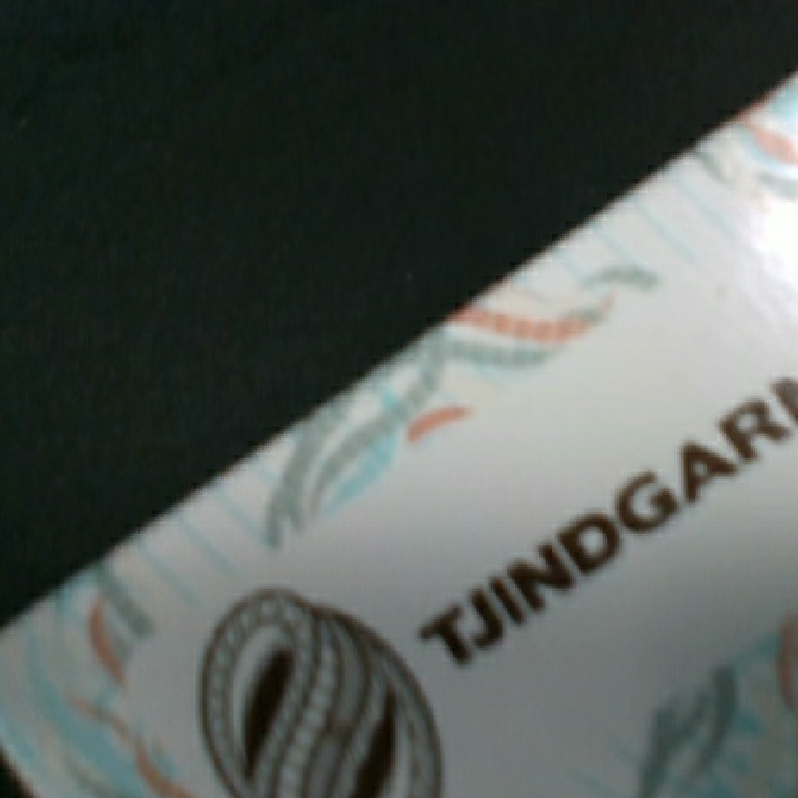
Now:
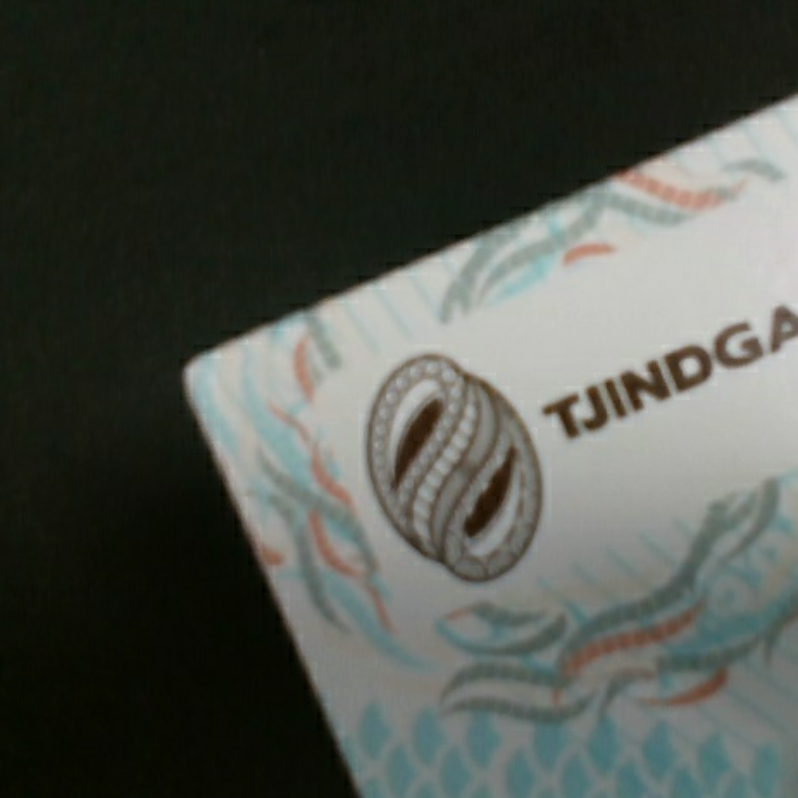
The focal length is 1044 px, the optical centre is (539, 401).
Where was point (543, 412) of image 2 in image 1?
[421, 637]
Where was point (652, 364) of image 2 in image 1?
[544, 548]
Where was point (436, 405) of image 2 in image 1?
[284, 657]
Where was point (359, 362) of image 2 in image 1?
[174, 621]
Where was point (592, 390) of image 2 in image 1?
[476, 596]
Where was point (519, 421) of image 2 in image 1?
[393, 655]
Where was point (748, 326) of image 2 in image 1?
[654, 476]
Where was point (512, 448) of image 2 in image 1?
[391, 693]
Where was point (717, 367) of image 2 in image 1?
[626, 536]
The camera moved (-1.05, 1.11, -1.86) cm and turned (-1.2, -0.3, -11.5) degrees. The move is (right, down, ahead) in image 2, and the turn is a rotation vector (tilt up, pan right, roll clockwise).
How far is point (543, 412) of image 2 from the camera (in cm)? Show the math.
In image 1: (421, 637)
Lens distortion: small
Without the rotation = (421, 637) rotated by (1.2, 0.3, 11.5) degrees = (385, 587)
Shift in y = 587 − 412 = 175 px
Pixels from centre = 587 − 401 = 186 px
Depth = (focal length × move down − pixels from centre × move ahead) ÷ shift = (1044 × 1.11 − 186 × (-1.86)) ÷ 175 = (1158.84 − (-345.96)) ÷ 175 = 1504.8 ÷ 175 = 8.6 cm
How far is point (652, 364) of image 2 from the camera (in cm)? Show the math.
In image 1: (544, 548)
Lens distortion: small
Without the rotation = (544, 548) rotated by (1.2, 0.3, 11.5) degrees = (522, 525)
Shift in y = 525 − 364 = 161 px
Pixels from centre = 525 − 401 = 124 px
Depth = (focal length × move down − pixels from centre × move ahead) ÷ shift = (1044 × 1.11 − 124 × (-1.86)) ÷ 161 = (1158.84 − (-230.64)) ÷ 161 = 1389.48 ÷ 161 = 8.6 cm
